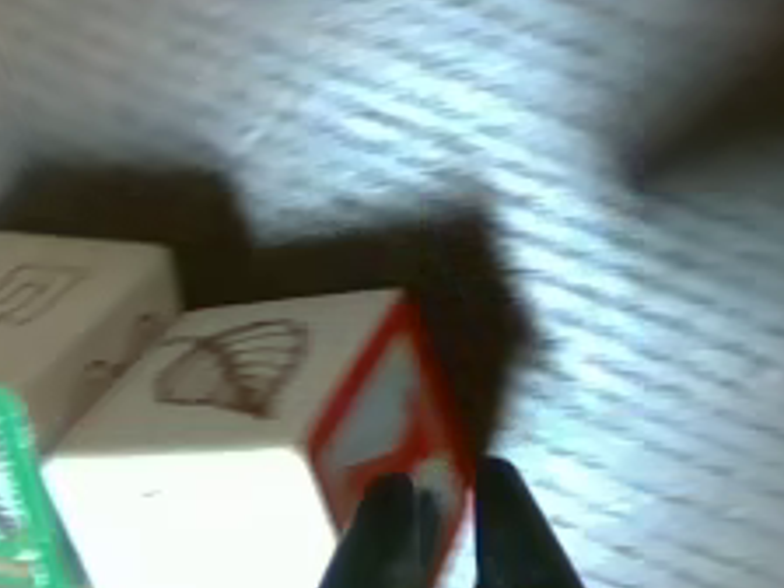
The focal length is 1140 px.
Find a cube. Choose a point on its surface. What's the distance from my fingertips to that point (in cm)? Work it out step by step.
Where the fingertips would meet: pixel (407, 562), depth ≈ 9.5 cm
Cube: pixel (274, 407), depth ≈ 10.9 cm
Ahead = object depth - fingertip depth = 10.9 - 9.5 = 1.4 cm
Right of the fingertips ≈ -1.3 cm
Down from the fingertips ≈ -1.0 cm
Total distance = sqrt(ahead^2 + right^2 + down^2) = sqrt(1.4^2 + (-1.3)^2 + (-1.0)^2) = 2.2 cm
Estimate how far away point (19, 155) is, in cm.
13.9
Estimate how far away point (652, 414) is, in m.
0.12
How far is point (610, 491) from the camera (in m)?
0.13
